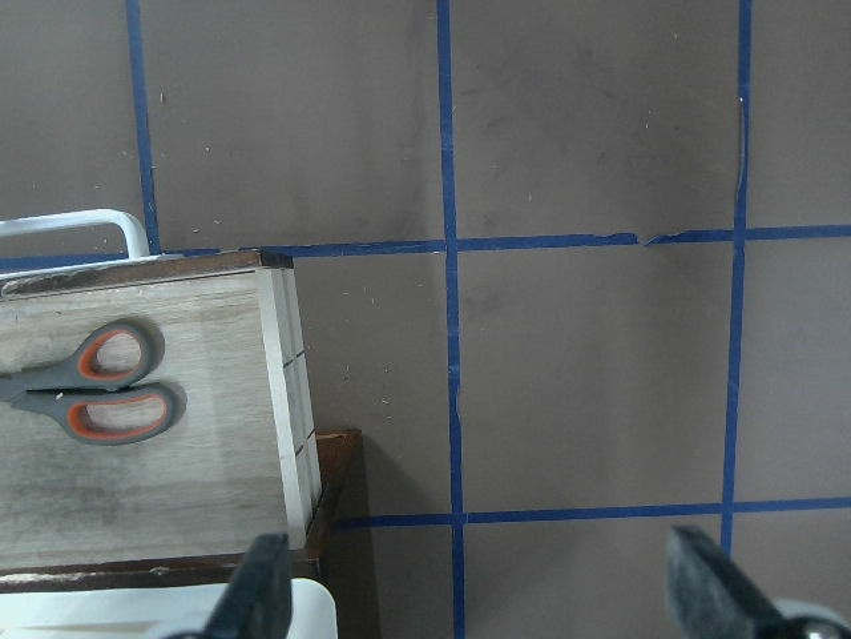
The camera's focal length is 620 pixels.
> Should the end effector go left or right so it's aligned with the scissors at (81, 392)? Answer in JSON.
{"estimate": "left"}
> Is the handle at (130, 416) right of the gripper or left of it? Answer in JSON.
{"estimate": "left"}
